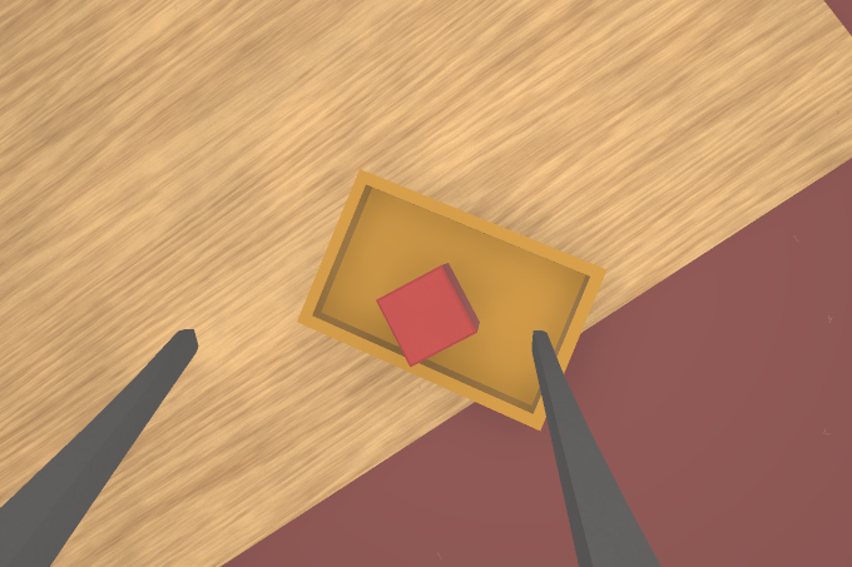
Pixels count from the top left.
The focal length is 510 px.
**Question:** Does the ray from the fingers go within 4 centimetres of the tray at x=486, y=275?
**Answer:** no

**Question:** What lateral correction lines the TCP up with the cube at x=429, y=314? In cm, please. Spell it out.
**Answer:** right one centimetre

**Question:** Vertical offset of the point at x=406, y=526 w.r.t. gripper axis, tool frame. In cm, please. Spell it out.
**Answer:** down nineteen centimetres

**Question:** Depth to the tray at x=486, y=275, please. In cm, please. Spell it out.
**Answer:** twenty-eight centimetres

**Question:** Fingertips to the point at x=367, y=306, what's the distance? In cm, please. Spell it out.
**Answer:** sixteen centimetres

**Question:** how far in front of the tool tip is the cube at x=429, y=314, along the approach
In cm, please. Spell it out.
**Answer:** ten centimetres

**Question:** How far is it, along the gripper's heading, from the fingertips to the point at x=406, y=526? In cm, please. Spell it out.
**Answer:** eight centimetres

